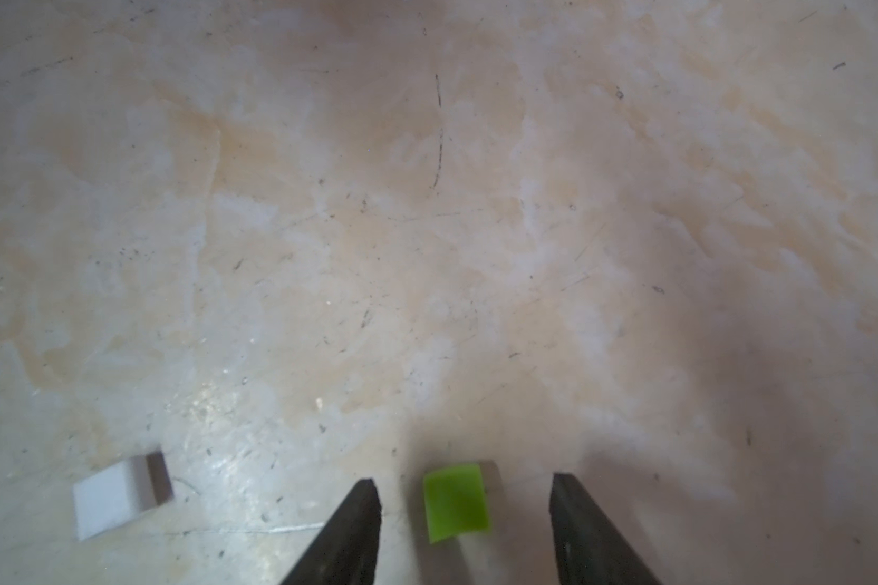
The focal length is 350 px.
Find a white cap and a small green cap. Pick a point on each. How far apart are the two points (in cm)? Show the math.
White cap: at (116, 496), depth ≈ 10.5 cm
Small green cap: at (454, 501), depth ≈ 10.6 cm
Offset in the image plane ≈ 10.0 cm
Depth offset = 10.6 − 10.5 = 0.1 cm
Total distance = √(offset in the image plane² + depth offset²) = √(10.0² + 0.1²) = 10.0 cm
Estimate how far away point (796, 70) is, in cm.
15.0
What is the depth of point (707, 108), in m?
0.145
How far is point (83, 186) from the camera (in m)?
0.134
